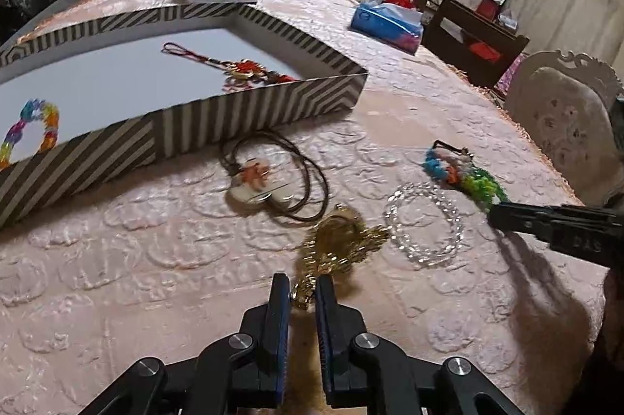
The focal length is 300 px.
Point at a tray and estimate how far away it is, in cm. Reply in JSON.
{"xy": [133, 106], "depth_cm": 19.1}
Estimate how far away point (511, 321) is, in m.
0.15
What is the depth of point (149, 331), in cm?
10.7
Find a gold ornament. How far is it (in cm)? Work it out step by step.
Position in the image: (342, 240)
Endpoints: (309, 234), (347, 272)
Apparent span = sqrt((347 - 309)^2 + (272 - 234)^2) = 54 px
Real span ≈ 2.7 cm
Depth = focal length * real span / apparent span = 300 * 2.7 / 54 = 15.0 cm
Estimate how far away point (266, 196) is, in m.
0.16
